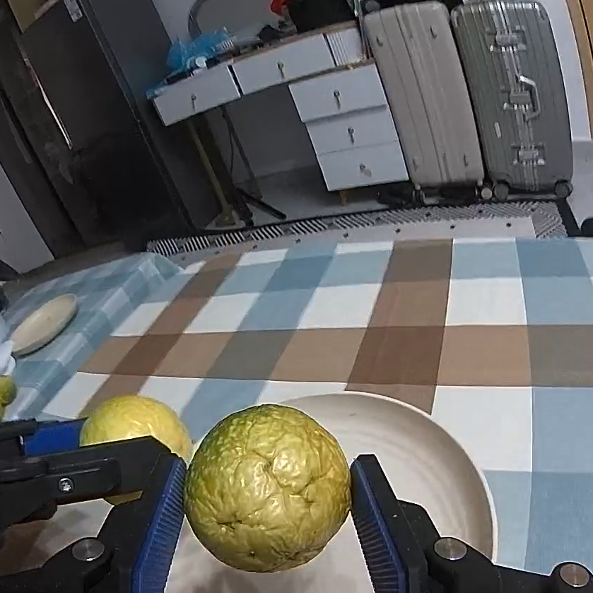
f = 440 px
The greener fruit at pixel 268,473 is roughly 44 millimeters across.
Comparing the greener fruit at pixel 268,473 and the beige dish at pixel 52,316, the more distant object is the beige dish.
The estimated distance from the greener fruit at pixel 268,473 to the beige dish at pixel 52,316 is 920 millimeters.
